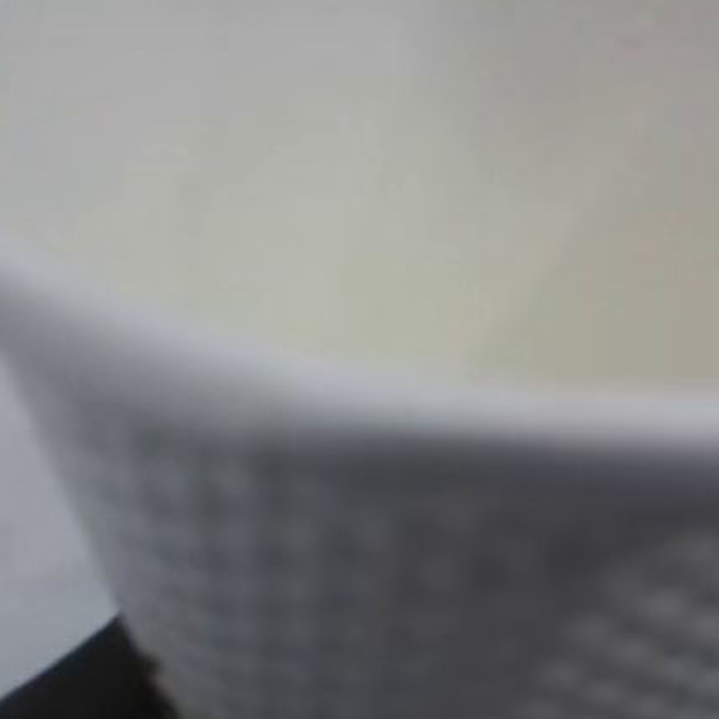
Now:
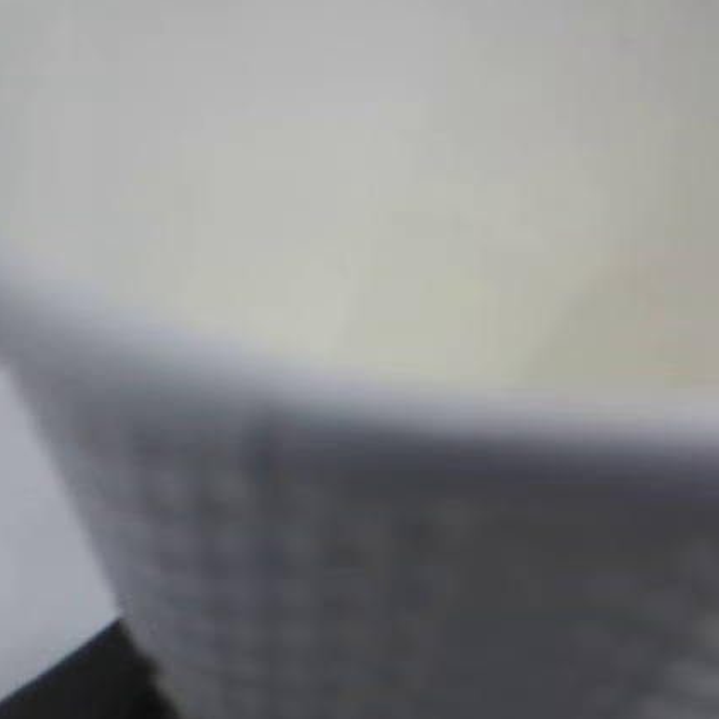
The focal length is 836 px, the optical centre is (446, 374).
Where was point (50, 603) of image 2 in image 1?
out of view
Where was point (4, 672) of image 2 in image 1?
out of view
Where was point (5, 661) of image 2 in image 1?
out of view
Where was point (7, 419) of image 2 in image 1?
out of view
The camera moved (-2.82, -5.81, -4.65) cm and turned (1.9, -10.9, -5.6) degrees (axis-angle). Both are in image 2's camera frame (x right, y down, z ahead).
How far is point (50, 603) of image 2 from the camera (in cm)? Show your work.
In image 1: out of view, so can't triangulate
Estimated depth ≈ 46.3 cm
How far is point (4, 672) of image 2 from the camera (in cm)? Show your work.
In image 1: out of view, so can't triangulate
Estimated depth ≈ 42.7 cm
